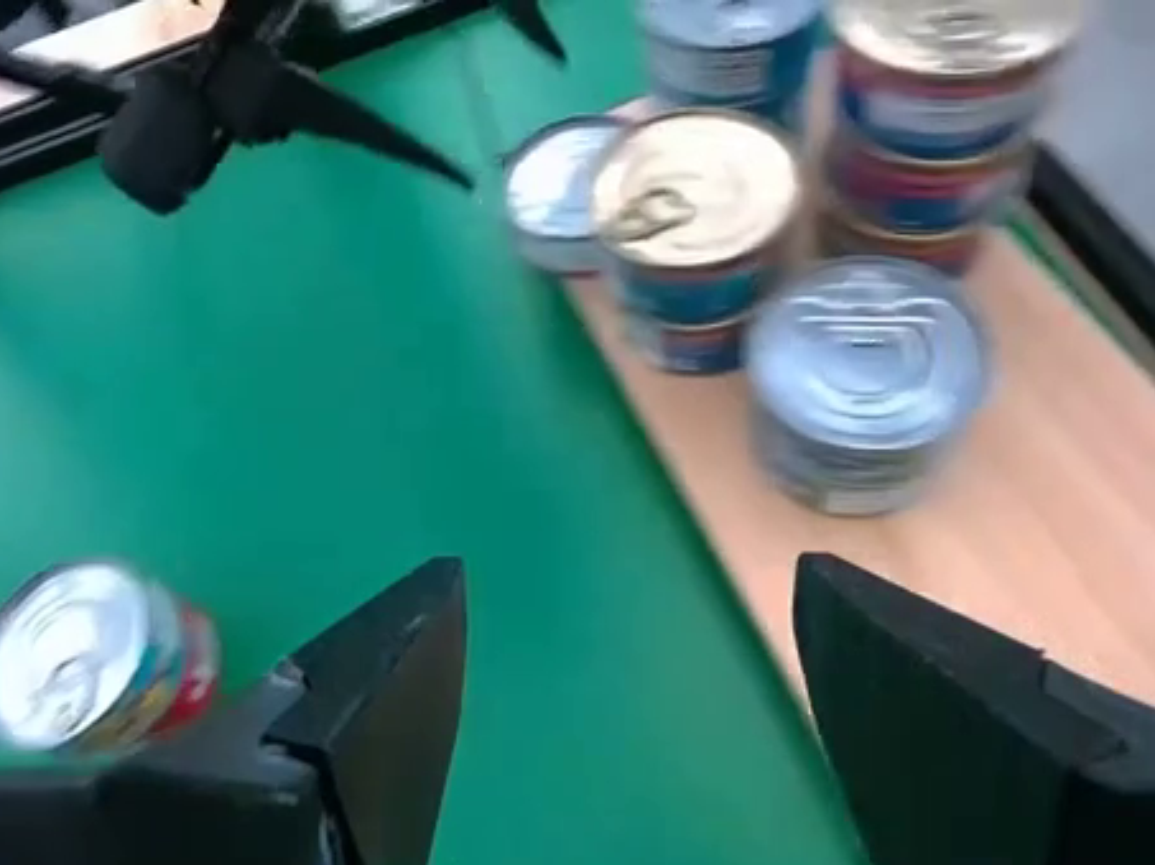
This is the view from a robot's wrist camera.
[request] To centre the silver lid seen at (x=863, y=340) in the frame, would a right or left pan of the camera help?
[reply] right
[request] For someone behind the camera facing the same way, is the silver lid on their right-hand side?
[reply] yes
[request] Rejecting the object shown higher in the frame, which of the silver lid or the canned seafood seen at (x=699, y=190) would be chosen?
[reply] the silver lid
[request] A graduated filter darkens the photo progressively toward its top edge. Which of the canned seafood or the silver lid gets darkened more?
[reply] the canned seafood
